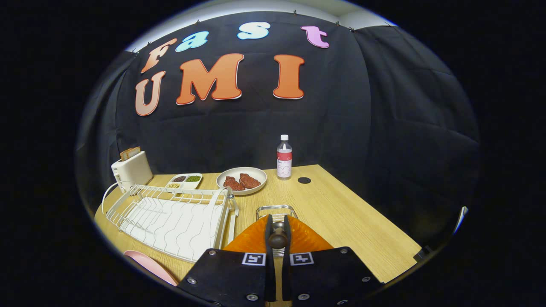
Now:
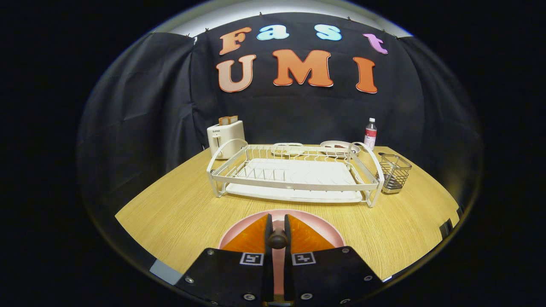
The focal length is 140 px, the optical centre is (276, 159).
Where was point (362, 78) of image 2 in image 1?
[282, 81]
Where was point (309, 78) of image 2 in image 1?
[212, 91]
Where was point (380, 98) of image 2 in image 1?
[308, 104]
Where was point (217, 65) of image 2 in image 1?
[136, 86]
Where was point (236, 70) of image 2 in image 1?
[148, 91]
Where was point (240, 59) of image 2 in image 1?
[153, 78]
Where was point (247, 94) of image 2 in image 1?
[155, 117]
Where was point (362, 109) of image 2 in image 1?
[280, 122]
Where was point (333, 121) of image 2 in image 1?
[242, 141]
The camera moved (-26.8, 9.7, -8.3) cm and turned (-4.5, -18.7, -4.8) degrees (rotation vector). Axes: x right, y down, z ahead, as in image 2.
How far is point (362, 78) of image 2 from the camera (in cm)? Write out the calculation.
Same point in image 1: (282, 81)
Lens distortion: too large to triangulate
Depth ≈ 58.0 cm
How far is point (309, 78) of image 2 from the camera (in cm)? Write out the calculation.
Same point in image 1: (212, 91)
Lens distortion: too large to triangulate
Depth ≈ 65.4 cm
